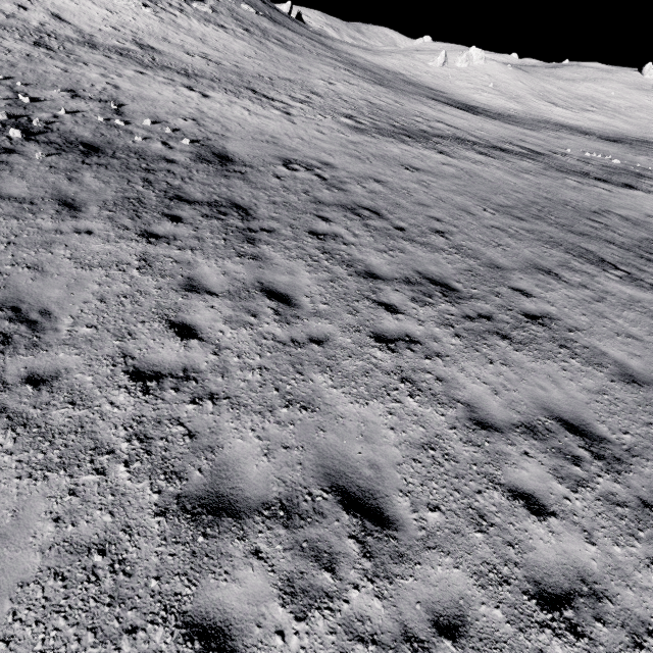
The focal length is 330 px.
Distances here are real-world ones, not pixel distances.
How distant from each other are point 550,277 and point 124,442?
1096 centimetres

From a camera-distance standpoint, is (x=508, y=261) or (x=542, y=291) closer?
(x=542, y=291)

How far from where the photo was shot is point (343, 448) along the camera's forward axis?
455 cm

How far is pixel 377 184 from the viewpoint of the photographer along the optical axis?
42.2 feet

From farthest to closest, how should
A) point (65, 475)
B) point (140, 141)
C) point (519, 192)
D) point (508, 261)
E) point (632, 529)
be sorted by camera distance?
point (519, 192)
point (140, 141)
point (508, 261)
point (632, 529)
point (65, 475)

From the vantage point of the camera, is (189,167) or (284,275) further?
(189,167)

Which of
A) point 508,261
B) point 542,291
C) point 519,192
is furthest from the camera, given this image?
point 519,192

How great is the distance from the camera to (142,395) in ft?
15.1

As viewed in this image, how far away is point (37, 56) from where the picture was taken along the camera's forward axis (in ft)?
56.4

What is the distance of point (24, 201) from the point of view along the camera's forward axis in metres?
7.65

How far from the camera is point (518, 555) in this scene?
12.9ft

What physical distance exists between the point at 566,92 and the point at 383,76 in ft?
147

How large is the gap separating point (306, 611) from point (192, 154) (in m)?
13.2

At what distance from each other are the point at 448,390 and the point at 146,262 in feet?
21.1

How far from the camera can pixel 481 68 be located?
5919cm

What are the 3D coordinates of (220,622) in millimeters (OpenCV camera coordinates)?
(-991, 2782, 3064)

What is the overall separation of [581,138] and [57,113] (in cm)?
4676

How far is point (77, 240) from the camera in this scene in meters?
6.93

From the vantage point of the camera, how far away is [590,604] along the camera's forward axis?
12.1ft

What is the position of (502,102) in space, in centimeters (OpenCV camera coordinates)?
(2759, -3511, 5119)

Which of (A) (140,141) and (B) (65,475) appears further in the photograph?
(A) (140,141)

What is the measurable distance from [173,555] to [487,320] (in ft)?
23.1

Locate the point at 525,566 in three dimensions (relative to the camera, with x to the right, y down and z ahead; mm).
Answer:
(2358, 2840, 3859)
